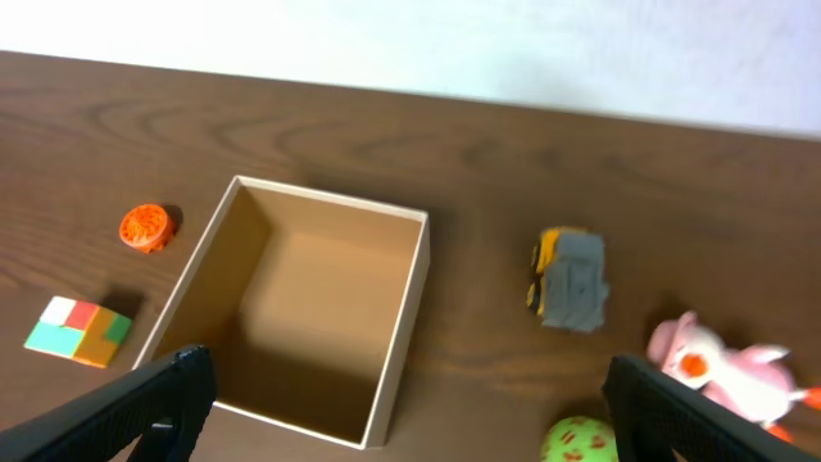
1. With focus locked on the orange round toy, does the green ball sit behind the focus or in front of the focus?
in front of the focus
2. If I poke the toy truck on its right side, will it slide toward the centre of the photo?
yes
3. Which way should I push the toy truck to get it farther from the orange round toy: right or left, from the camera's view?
right
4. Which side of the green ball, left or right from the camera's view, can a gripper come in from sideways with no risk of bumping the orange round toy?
right
